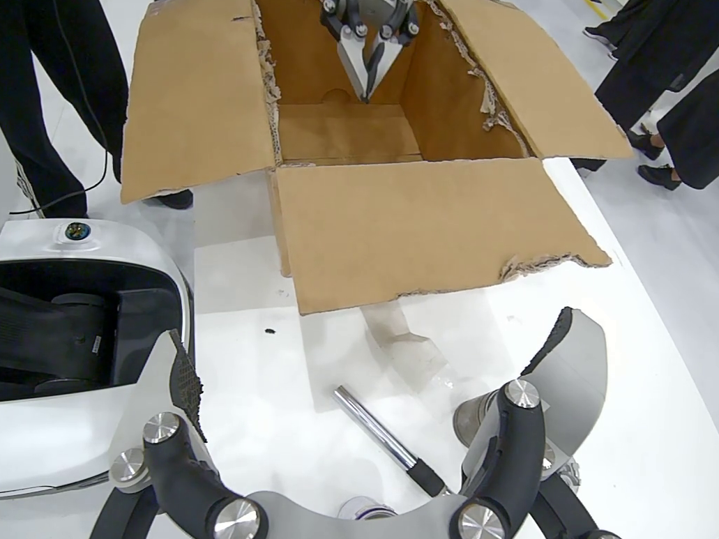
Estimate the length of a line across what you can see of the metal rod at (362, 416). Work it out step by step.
Actual span ≈ 10.3 cm
Edge pixels: (335, 390), (413, 466)
Apparent span = sqrt((413 - 335)^2 + (466 - 390)^2) = 109 px
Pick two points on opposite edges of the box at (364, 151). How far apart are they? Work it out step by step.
Actual span ≈ 34.5 cm
Edge pixels: (126, 129), (542, 168)
Apparent span = sqrt((542 - 126)^2 + (168 - 129)^2) = 418 px
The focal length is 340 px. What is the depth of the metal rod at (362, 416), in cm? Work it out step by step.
Depth = focal length * actual span / apparent span = 340 * 10.3 / 109 = 32.1 cm
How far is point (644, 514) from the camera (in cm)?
32.9
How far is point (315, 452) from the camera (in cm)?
31.1
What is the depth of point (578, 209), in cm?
51.1
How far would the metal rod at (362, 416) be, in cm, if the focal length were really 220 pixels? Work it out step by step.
Depth = focal length * actual span / apparent span = 220 * 10.3 / 109 = 20.8 cm
